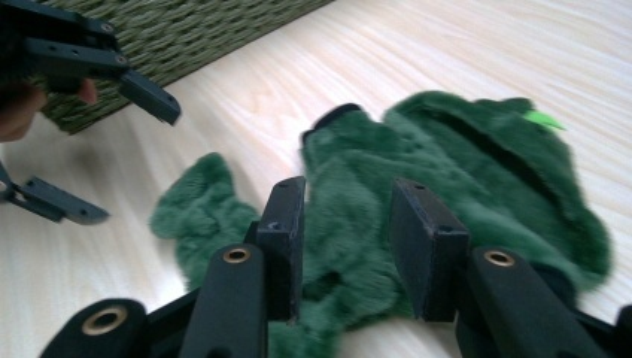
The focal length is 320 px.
Checking: how far is the basket @ (185, 38) from my camera right now?
Options: 22.7 inches | 11.6 inches | 44.4 inches
Answer: 11.6 inches
Determine whether the point at (395, 291) is positioned at a distance of less than 10 inches from the camera.
Options: No | Yes
Answer: Yes
What depth does the camera see the point at (112, 145) at?
Options: 11.0 inches | 19.5 inches
Answer: 11.0 inches
